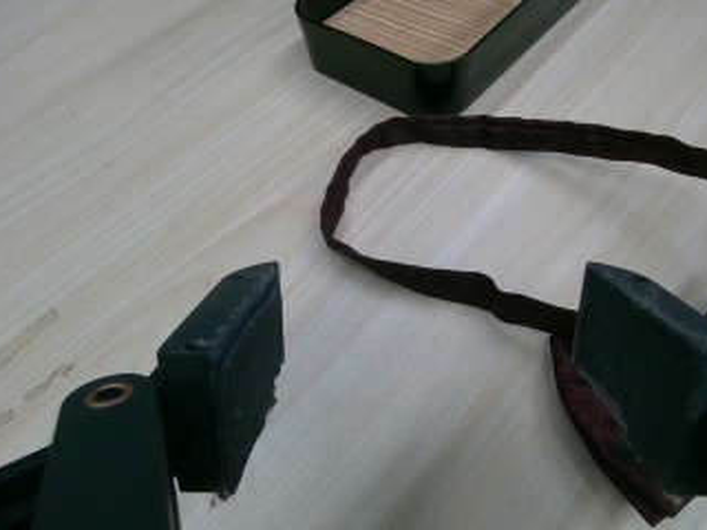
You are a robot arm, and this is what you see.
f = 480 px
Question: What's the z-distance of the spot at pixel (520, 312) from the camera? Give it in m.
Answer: The depth is 0.159 m.

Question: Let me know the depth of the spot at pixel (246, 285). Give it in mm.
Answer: Around 90 mm.

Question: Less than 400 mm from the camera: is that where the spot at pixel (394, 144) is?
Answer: Yes

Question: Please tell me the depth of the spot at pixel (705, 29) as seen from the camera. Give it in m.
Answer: About 0.228 m from the camera.

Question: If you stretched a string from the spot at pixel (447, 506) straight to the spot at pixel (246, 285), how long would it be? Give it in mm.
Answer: It comes to 92 mm.

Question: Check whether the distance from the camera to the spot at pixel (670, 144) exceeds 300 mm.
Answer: No

